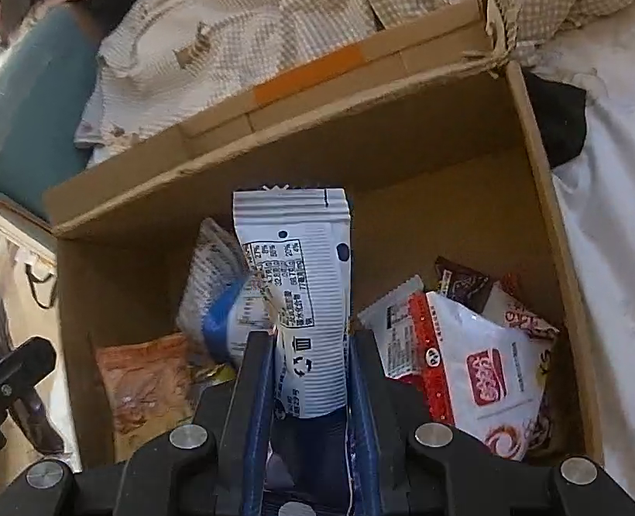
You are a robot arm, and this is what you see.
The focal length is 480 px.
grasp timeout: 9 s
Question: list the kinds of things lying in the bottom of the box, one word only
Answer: packets

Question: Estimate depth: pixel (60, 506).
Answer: 6.0 cm

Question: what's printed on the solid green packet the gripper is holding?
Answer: The held packet isn't green, it's white and dark blue, with a printed table and a recycling symbol on the white part.

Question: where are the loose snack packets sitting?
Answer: They're inside an open cardboard box.

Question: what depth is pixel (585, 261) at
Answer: 25.0 cm

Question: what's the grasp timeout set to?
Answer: The grasp timeout is set to 9 s.

